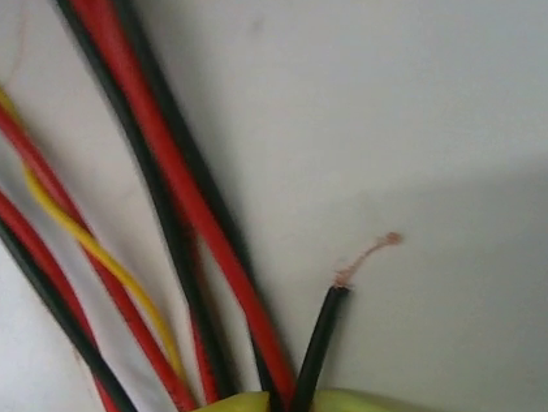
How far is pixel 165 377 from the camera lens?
99 mm

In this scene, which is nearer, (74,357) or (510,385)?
(510,385)

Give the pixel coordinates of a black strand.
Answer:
[314,351]

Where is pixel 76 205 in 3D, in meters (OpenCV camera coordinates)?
(-0.037, 0.000, 0.098)

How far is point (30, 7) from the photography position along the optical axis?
88mm

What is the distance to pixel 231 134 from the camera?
3.19 inches

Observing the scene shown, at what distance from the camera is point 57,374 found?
0.117 m

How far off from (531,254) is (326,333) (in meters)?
0.033

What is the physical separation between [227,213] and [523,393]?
0.179 ft

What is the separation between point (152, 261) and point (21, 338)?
4.7 centimetres

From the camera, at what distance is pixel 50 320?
0.365 ft

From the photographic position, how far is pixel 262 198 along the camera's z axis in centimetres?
8.2

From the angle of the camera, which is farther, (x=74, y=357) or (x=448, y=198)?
(x=74, y=357)

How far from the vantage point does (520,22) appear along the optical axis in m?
0.062

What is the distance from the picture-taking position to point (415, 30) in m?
0.067

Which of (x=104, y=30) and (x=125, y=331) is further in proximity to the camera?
(x=125, y=331)

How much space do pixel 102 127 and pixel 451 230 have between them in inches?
2.37

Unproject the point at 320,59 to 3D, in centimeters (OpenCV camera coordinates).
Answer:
(0.7, -2.0, 7.2)
